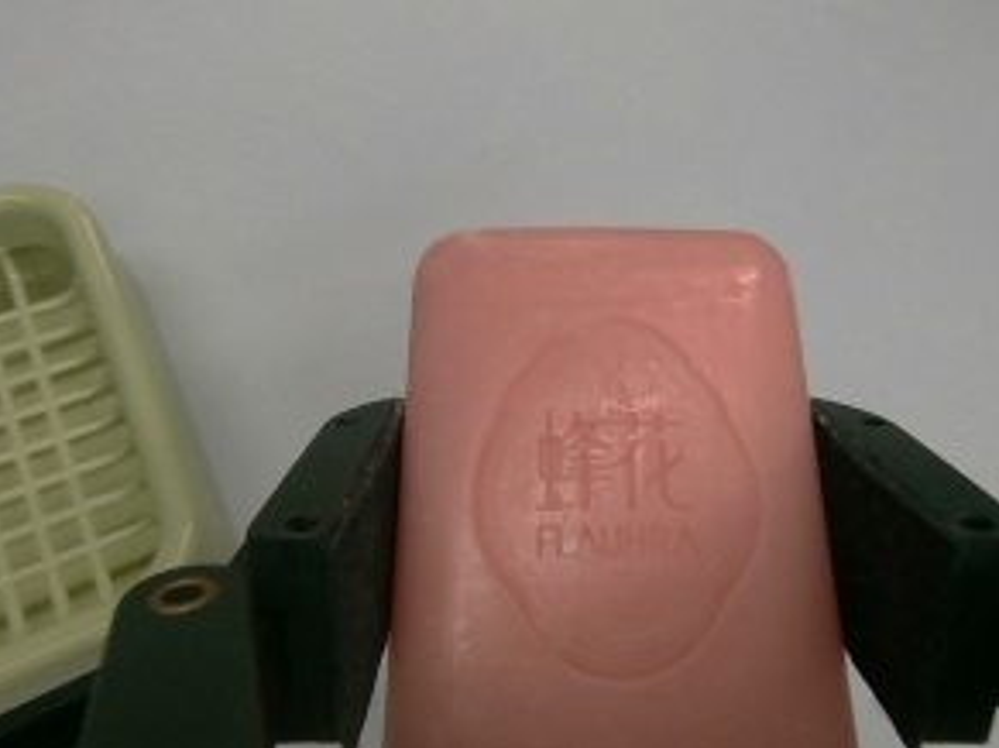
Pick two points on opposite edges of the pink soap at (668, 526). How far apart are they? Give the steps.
Physical size ≈ 4.5 cm
Edge pixels: (399, 526), (822, 526)
Size in the image = 822 - 399 = 423 px
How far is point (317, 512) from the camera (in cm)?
6.9
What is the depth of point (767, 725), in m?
0.071
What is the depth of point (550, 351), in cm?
8.1
